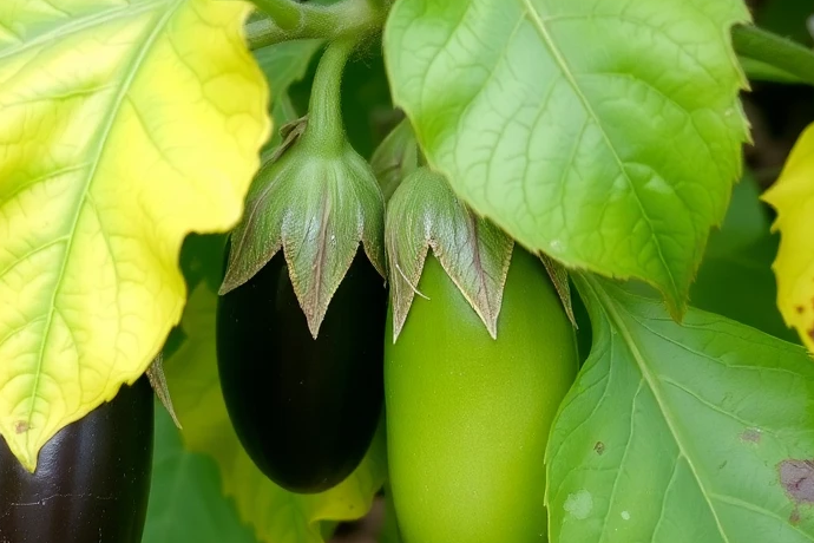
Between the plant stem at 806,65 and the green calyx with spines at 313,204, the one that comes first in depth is the green calyx with spines.
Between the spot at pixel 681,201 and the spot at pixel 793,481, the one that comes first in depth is the spot at pixel 681,201.
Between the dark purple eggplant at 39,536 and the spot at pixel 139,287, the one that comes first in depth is the spot at pixel 139,287.
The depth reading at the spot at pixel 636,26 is 17.5 inches.
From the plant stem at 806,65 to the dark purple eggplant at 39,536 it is 11.8 inches.
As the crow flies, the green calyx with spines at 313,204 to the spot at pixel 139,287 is 3.2 inches.
